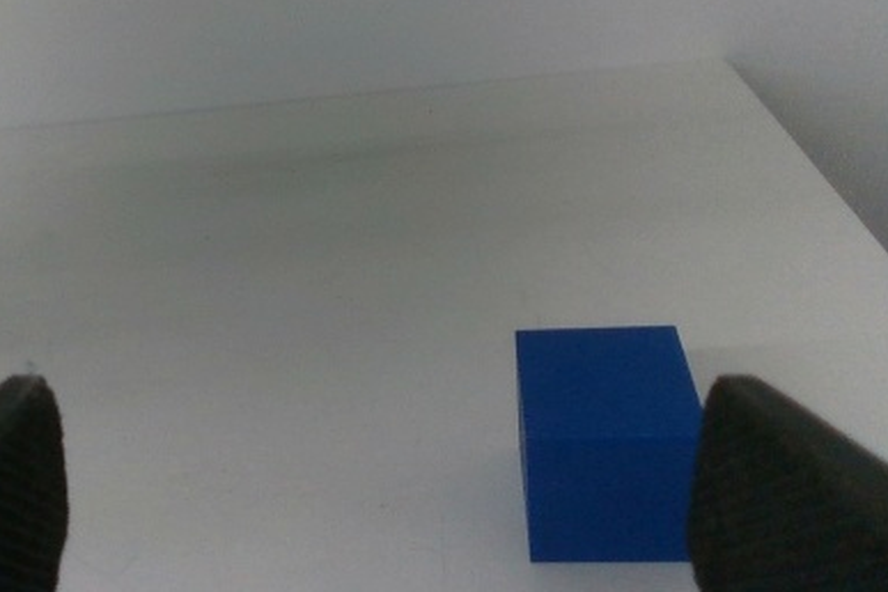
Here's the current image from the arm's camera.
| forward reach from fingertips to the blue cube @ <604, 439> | 14.5 cm. |
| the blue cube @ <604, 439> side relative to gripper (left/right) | Right. |
